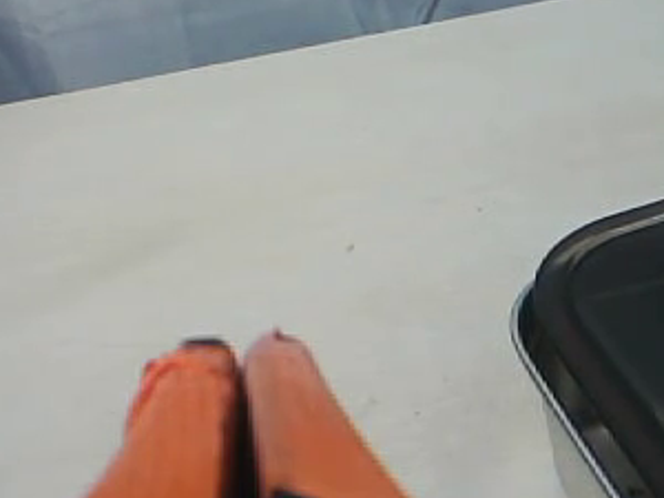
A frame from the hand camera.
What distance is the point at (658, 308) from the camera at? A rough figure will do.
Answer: 13 in
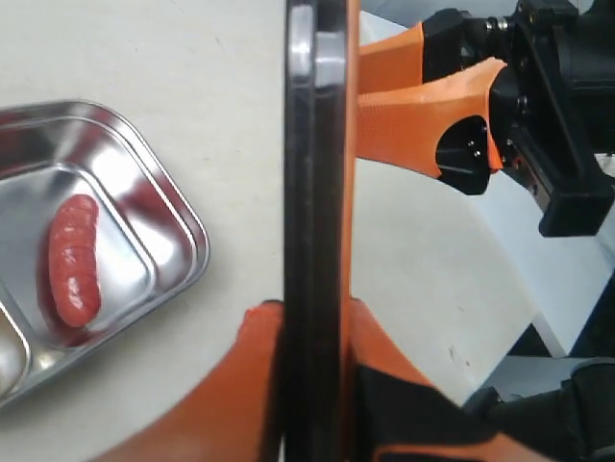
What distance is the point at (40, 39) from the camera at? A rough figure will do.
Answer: 16 in
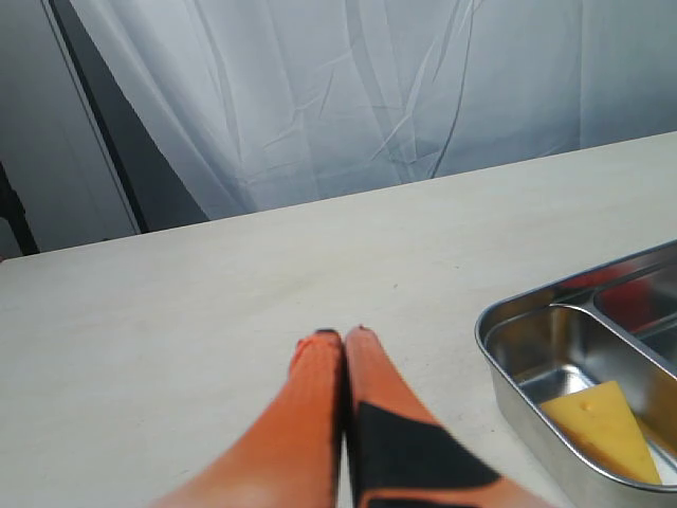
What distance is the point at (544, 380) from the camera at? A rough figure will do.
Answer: 14 in
